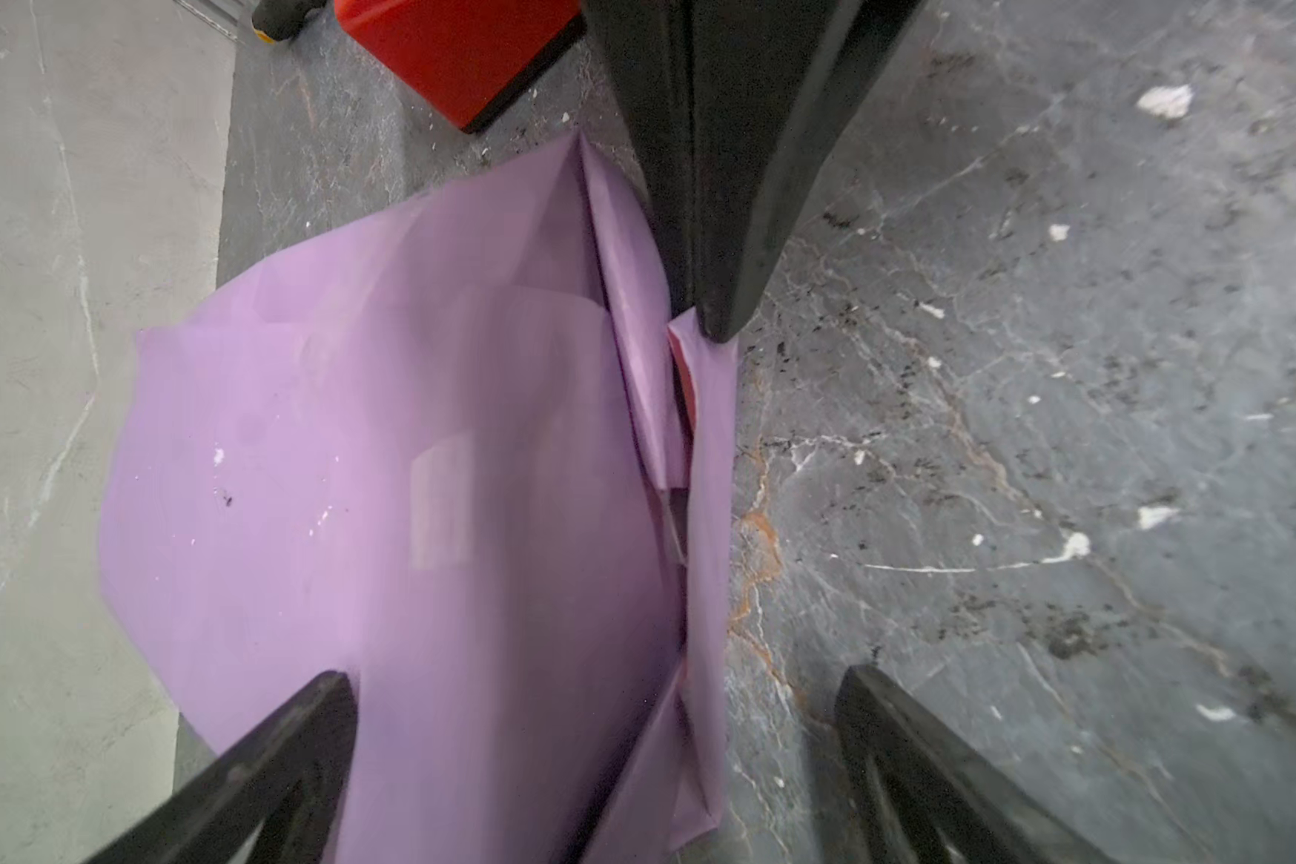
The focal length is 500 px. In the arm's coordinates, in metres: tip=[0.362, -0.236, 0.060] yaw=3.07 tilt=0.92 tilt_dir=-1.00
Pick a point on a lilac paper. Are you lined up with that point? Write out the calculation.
Lilac paper: pixel (359, 554)
Going straight down, the gripper lands at: (709, 662)
Offset right in the image: about -0.036 m
Offset up in the image: about 0.027 m
Image right, in the arm's axes = (cos(yaw), sin(yaw)) = (cos(3.07), sin(3.07)) = (-0.997, 0.072)
Image up, in the arm's axes = (-sin(yaw), cos(yaw)) = (-0.072, -0.997)
Move = offset right * image right + offset up * image up = -0.036 * (-0.997, 0.072) + 0.027 * (-0.072, -0.997) = (0.034, -0.030) m
Goal = tip + move = (0.362, -0.236) + (0.034, -0.030) = (0.396, -0.266) m
Length of the move = sqrt(0.034^2 + (-0.030)^2) = 0.045 m
Lined up (within 0.02 m)? 0.045 >= 0.02, so no
